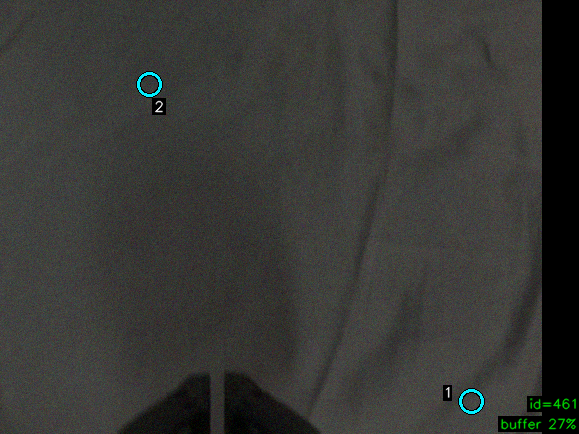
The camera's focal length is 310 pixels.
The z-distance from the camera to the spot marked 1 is 4.9 inches.
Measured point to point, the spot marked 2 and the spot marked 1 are 11.5 inches apart.
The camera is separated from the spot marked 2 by 8.4 inches.
